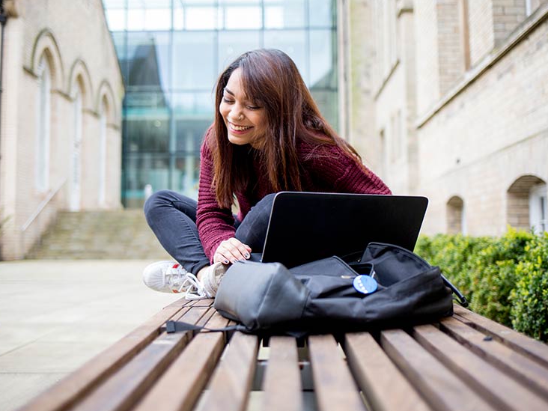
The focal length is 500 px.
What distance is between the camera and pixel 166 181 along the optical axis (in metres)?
21.5

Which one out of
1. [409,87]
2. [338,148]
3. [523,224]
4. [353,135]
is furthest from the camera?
[353,135]

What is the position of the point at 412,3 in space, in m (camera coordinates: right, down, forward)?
(3.32, -4.86, 11.92)

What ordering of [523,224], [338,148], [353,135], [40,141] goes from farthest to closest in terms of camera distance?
1. [353,135]
2. [40,141]
3. [523,224]
4. [338,148]

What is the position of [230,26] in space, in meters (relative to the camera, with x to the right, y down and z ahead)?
(-1.90, -7.76, 21.64)

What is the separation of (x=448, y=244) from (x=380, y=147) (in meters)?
12.5

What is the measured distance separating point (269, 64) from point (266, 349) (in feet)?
6.66

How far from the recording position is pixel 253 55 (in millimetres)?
2002

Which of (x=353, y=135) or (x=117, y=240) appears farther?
(x=353, y=135)

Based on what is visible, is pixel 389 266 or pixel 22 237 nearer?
pixel 389 266

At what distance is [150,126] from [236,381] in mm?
21826

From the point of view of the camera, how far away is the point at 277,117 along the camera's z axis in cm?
200

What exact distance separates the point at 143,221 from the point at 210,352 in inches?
570

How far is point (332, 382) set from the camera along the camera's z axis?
2.98 feet

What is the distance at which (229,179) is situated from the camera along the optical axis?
2.24 meters

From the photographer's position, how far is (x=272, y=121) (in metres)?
2.00

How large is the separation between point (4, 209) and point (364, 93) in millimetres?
12270

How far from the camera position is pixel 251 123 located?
201 centimetres

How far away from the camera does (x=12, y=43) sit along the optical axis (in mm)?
11888

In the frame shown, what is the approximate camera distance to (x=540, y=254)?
309 centimetres

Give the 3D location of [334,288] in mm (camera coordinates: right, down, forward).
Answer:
(168, 231, 1384)

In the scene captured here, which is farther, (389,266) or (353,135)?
(353,135)

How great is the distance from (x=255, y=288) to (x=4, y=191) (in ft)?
40.8
